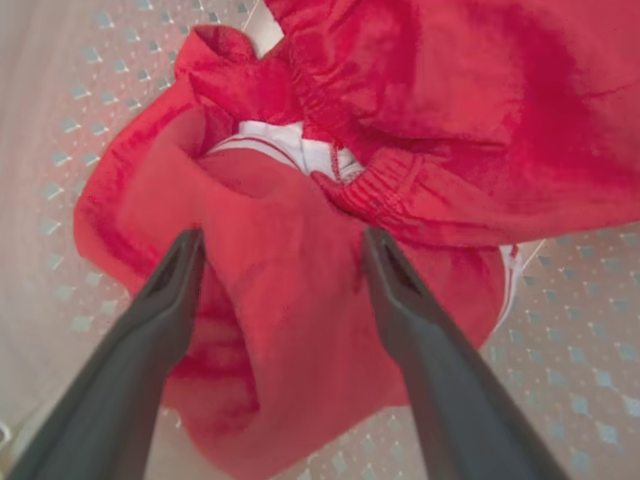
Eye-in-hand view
The range from the camera to the spot at (167, 38) is 17cm.
The range from the camera to the spot at (101, 99) is 15cm.
The range from the camera to the spot at (213, 13) is 18cm.
